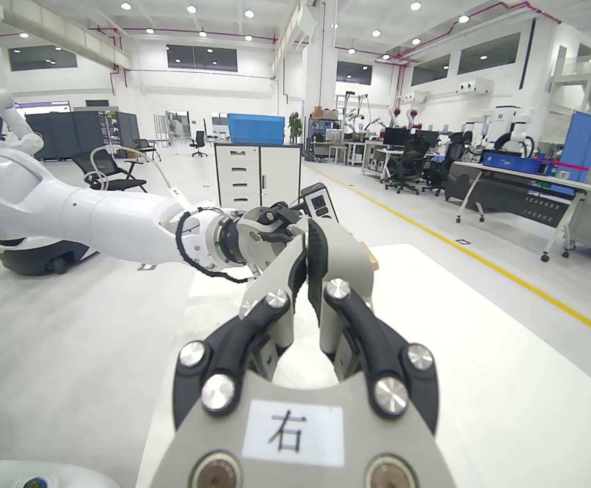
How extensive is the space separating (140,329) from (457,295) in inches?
60.06

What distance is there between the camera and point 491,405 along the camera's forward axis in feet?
0.908

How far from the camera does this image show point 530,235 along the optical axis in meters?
2.429

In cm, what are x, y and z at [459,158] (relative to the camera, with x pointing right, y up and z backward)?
(270.6, 140.0, -366.7)

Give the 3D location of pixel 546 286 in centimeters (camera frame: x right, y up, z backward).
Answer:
(184.7, -31.8, -159.3)

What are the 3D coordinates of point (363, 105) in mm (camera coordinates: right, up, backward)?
(1937, 3851, -6264)

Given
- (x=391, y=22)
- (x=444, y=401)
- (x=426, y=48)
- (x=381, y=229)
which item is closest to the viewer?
(x=444, y=401)

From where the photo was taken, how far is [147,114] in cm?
611.7

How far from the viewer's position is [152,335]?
1277 millimetres

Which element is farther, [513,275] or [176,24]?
[176,24]

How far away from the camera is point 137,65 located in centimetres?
577.1

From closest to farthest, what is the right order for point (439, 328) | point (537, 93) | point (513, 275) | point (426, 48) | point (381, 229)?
point (439, 328), point (513, 275), point (381, 229), point (537, 93), point (426, 48)

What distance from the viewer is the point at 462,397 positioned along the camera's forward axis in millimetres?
290

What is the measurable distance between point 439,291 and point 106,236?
1.962 feet

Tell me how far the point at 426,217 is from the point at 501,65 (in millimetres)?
4483

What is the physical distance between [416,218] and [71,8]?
284.26 inches

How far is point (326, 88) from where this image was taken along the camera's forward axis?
199.28 inches

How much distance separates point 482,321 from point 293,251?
18.44 inches

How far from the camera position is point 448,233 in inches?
98.56

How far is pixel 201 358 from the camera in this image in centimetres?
6.9

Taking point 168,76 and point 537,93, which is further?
point 168,76

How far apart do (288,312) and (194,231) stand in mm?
236

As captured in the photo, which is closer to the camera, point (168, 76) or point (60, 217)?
point (60, 217)
